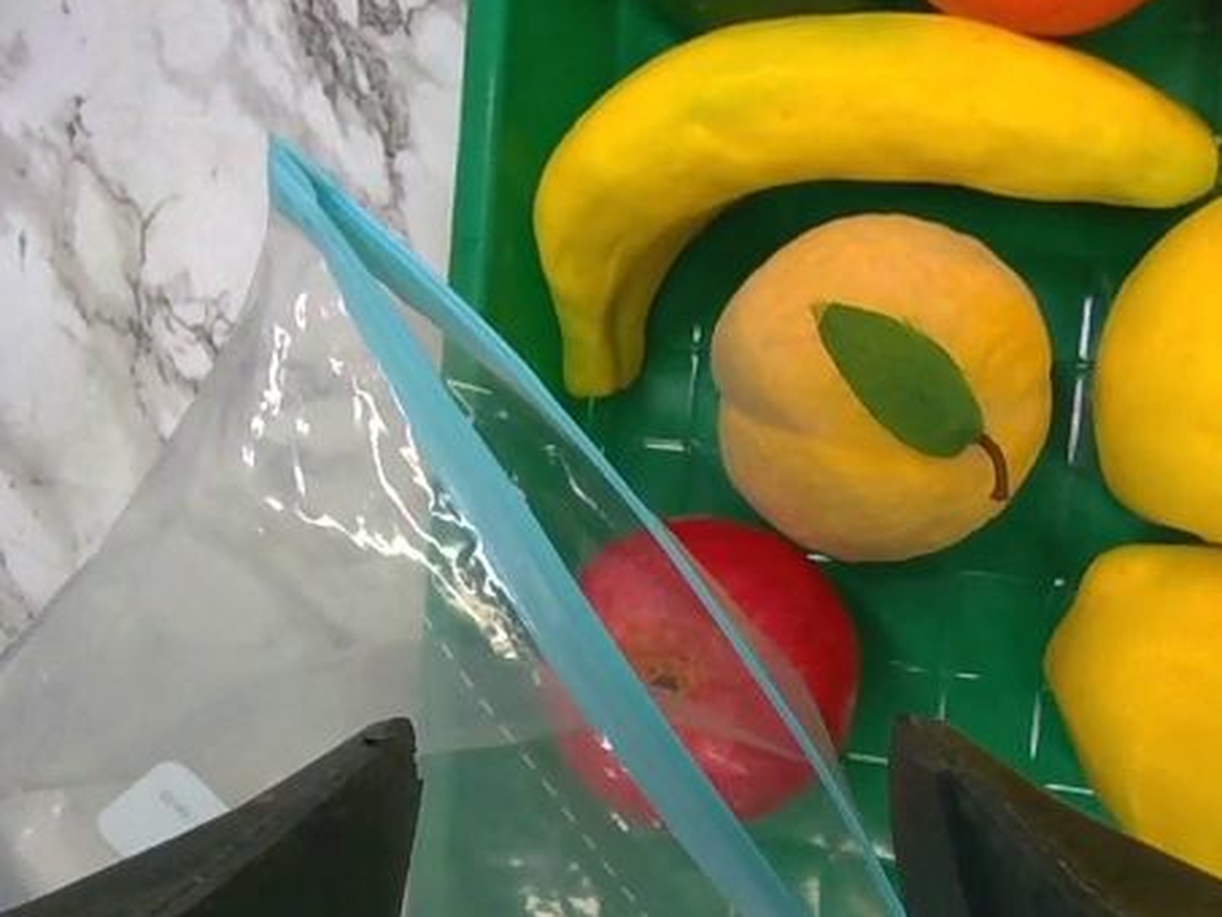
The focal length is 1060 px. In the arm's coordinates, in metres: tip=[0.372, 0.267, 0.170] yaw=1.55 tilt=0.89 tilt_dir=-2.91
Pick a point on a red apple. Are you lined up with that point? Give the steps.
Red apple: at (783, 597)
Where the gripper would land if it went straight down: (788, 686)
Error right in the image ≈ -0.002 m
Error up in the image ≈ 0.020 m
Image right, in the arm's axes = (cos(yaw), sin(yaw)) = (cos(1.55), sin(1.55)) = (0.021, 1.000)
Image up, in the arm's axes = (-sin(yaw), cos(yaw)) = (-1.000, 0.021)
Move = error right × image right + error up × image up = -0.002 × (0.021, 1.000) + 0.020 × (-1.000, 0.021) = (-0.020, -0.002) m
New position = tip + move = (0.372, 0.267) + (-0.020, -0.002) = (0.352, 0.265) m
Length of the move = √((-0.020)² + (-0.002)²) = 0.02010 m
Lined up (within 0.02 m)? 0.02010 ≥ 0.02, so no
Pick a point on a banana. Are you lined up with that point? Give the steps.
Banana: at (867, 95)
Where the gripper would land if it went straight down: (788, 686)
Error right in the image ≈ 0.018 m
Error up in the image ≈ 0.123 m
Image right, in the arm's axes = (cos(yaw), sin(yaw)) = (cos(1.55), sin(1.55)) = (0.021, 1.000)
Image up, in the arm's axes = (-sin(yaw), cos(yaw)) = (-1.000, 0.021)
Move = error right × image right + error up × image up = 0.018 × (0.021, 1.000) + 0.123 × (-1.000, 0.021) = (-0.123, 0.021) m
New position = tip + move = (0.372, 0.267) + (-0.123, 0.021) = (0.249, 0.288) m
Length of the move = √((-0.123)² + 0.021²) = 0.125 m
Lined up (within 0.02 m)? 0.125 ≥ 0.02, so no
